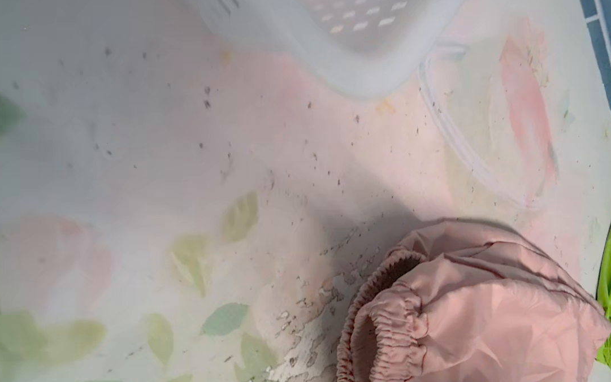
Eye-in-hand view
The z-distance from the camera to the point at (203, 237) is 22.2 cm.
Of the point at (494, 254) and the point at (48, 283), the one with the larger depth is the point at (494, 254).
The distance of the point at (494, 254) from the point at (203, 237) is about 23.1 cm.
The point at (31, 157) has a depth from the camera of 19.0 cm.
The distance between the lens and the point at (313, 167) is 26.0 cm.
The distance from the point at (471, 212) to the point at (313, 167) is 18.5 cm.
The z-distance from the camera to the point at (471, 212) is 35.4 cm.
